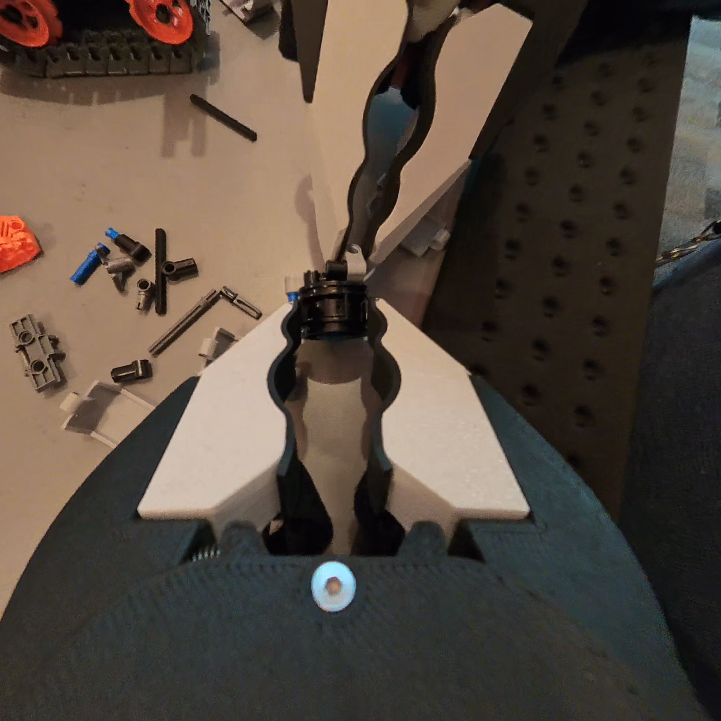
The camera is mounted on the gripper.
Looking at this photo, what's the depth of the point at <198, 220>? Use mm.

Somewhere near 183 millimeters.

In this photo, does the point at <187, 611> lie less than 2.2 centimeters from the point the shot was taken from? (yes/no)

no

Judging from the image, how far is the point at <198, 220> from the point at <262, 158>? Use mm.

Best guess: 52 millimeters.

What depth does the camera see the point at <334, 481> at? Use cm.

Approximately 16.5 centimeters.

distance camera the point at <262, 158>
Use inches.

It's about 7.6 inches away.

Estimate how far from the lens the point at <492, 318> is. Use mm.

About 164 millimeters.

